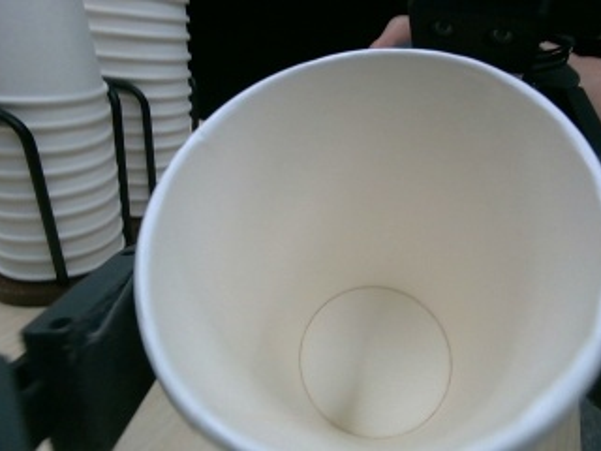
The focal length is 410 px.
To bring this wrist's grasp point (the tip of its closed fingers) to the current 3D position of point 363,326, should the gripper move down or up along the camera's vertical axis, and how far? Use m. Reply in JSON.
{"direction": "down", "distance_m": 0.028}

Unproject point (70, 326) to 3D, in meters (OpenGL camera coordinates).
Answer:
(-0.035, -0.016, -0.064)

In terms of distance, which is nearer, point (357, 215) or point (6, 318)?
point (357, 215)

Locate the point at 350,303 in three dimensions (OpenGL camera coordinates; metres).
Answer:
(0.018, -0.028, -0.145)

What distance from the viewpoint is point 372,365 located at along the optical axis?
14.1cm

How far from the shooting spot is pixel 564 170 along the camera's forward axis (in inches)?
2.77

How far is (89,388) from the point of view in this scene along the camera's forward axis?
0.07 metres

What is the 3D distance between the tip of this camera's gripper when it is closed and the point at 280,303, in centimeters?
2.8

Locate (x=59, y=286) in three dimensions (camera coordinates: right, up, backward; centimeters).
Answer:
(-15.6, -4.0, -27.0)

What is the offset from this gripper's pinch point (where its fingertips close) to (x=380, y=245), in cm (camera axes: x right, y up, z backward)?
(1.0, 0.1, -1.5)

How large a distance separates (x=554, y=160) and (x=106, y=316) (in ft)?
0.27

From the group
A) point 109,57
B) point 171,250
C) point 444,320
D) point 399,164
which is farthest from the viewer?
point 109,57

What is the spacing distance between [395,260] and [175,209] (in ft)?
0.24

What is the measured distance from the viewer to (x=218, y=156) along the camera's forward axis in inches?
3.61

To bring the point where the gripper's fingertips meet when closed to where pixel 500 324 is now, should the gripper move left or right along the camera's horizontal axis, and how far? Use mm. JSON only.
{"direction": "right", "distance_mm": 30}

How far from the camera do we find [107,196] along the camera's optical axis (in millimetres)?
276

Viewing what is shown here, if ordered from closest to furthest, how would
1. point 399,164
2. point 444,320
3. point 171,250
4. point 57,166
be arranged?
point 171,250 → point 399,164 → point 444,320 → point 57,166

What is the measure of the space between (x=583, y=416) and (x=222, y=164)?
0.818 feet

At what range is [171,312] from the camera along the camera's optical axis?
7.7 centimetres

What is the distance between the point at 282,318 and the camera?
0.413 feet

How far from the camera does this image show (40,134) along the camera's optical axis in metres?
0.23

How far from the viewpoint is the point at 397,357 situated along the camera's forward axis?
0.454ft

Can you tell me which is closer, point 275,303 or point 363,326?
point 275,303

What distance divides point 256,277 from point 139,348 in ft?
0.12

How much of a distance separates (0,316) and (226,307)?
0.24 metres

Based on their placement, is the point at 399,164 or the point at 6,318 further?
the point at 6,318

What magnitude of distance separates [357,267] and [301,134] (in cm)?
5.5
